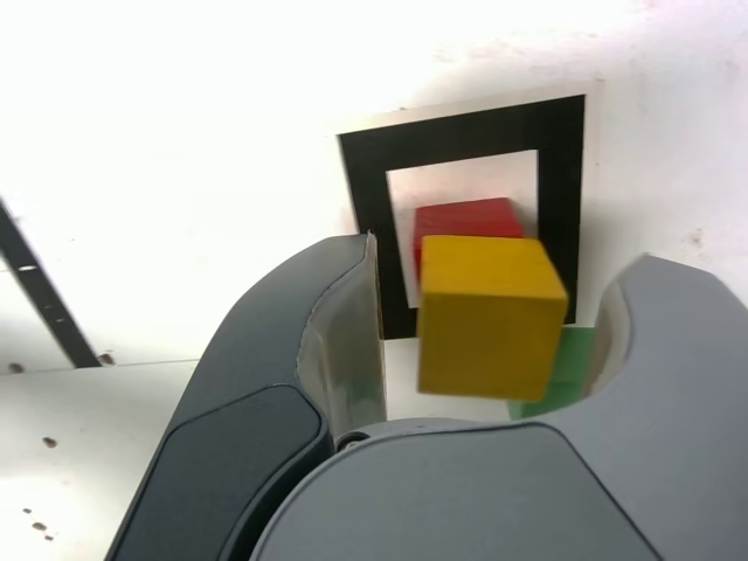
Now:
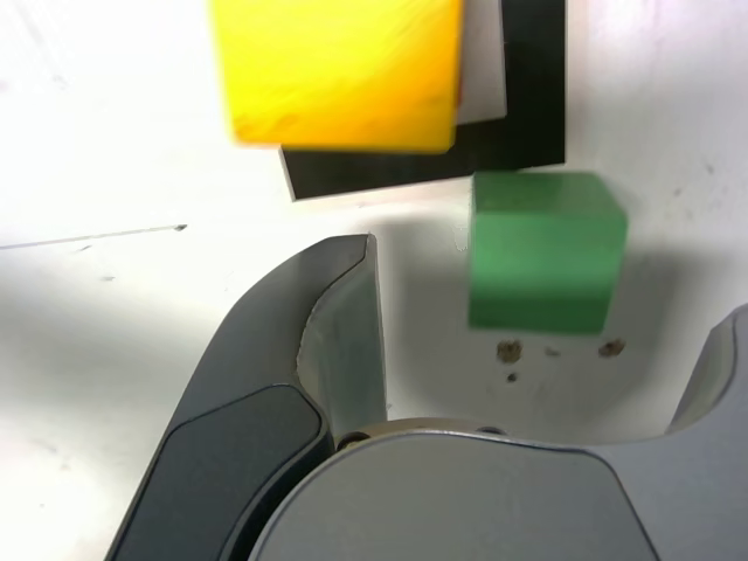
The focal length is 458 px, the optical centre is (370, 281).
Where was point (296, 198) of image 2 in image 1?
[381, 338]
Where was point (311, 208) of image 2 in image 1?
[392, 345]
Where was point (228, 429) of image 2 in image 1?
on the gripper
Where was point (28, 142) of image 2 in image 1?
[172, 297]
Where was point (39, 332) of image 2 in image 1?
[149, 423]
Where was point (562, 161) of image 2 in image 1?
[573, 322]
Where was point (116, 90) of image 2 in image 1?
[251, 268]
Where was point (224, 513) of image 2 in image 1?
on the gripper
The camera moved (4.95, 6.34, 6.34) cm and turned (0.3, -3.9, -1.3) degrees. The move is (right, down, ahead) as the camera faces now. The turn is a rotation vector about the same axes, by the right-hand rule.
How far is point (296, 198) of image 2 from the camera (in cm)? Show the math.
Match in image 1: (381, 338)
Lens distortion: small
Corrected for the turn = (381, 338) rotated by (-0.3, 3.9, 1.3) degrees = (411, 341)
Parallax in y = 341 − 198 = 143 px
Pixels from centre = 341 − 281 = 60 px
Depth = (focal length × move down − pixels from centre × move ahead) ÷ parallax = (458 × 6.34 − 60 × 6.34) ÷ 143 = (2903.72 − 380.4) ÷ 143 = 2523.32 ÷ 143 = 17.6 cm
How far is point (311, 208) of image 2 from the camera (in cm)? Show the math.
Match in image 1: (392, 345)
Lens distortion: small
Corrected for the turn = (392, 345) rotated by (-0.3, 3.9, 1.3) degrees = (422, 349)
Parallax in y = 349 − 208 = 141 px
Pixels from centre = 349 − 281 = 68 px
Depth = (focal length × move down − pixels from centre × move ahead) ÷ parallax = (458 × 6.34 − 68 × 6.34) ÷ 141 = (2903.72 − 431.12) ÷ 141 = 2472.6 ÷ 141 = 17.5 cm
